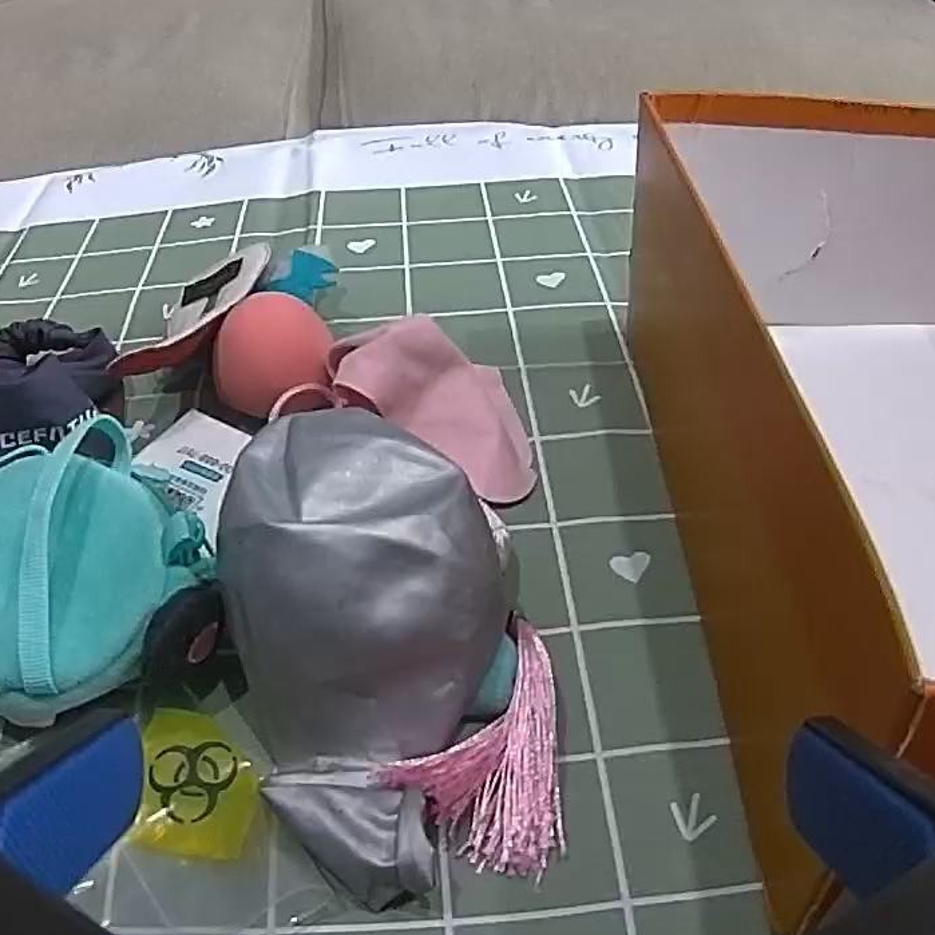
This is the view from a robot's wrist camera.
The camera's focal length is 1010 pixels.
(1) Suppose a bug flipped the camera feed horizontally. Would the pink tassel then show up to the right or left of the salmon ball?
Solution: left
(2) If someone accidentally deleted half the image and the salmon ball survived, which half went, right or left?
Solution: right
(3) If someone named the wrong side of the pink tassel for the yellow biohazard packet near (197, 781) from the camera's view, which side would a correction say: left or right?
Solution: left
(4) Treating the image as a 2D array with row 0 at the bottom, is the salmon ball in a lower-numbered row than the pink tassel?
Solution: no
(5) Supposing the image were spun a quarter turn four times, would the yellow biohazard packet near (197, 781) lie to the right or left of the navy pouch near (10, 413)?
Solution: right
